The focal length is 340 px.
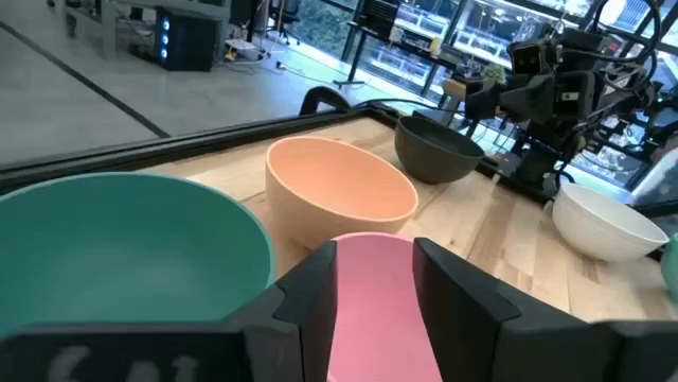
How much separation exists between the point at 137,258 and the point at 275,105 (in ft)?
10.927

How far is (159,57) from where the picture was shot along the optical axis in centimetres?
330.1

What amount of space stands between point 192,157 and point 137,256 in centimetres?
19.3

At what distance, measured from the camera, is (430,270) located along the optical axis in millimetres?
89

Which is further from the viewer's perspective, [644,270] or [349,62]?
[349,62]

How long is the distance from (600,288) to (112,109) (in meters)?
2.724

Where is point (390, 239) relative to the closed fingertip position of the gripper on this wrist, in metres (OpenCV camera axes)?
(0.027, 0.015, 0.154)

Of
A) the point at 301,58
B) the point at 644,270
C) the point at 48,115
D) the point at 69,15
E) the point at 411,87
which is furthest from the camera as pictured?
the point at 301,58

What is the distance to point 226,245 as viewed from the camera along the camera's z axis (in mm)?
238

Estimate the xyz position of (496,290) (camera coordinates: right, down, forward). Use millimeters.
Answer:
(31, 19, 69)

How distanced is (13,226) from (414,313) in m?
0.263

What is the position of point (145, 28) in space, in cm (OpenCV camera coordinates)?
(-198.2, -167.5, 342.1)

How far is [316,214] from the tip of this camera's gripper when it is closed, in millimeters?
162

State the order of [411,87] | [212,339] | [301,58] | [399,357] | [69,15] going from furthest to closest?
[301,58]
[411,87]
[69,15]
[399,357]
[212,339]

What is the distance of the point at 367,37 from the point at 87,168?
4.895m

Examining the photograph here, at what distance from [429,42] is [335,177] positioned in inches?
178.15

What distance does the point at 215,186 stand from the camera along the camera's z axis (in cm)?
37.5

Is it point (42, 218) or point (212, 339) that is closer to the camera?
point (212, 339)

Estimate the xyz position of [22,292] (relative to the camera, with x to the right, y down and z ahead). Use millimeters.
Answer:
(-180, 55, 191)

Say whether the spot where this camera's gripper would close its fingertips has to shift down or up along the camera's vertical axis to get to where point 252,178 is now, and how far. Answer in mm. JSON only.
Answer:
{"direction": "up", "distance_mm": 38}

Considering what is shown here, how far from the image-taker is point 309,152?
14.85 inches

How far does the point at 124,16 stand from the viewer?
324.1 cm

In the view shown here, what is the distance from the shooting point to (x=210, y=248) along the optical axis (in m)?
0.245

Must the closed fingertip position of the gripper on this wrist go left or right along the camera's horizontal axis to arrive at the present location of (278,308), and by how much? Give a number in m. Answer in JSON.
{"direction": "left", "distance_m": 0.022}

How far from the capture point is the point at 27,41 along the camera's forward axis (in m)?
2.791

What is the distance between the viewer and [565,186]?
570 mm

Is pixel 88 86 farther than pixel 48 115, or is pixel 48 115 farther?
pixel 88 86
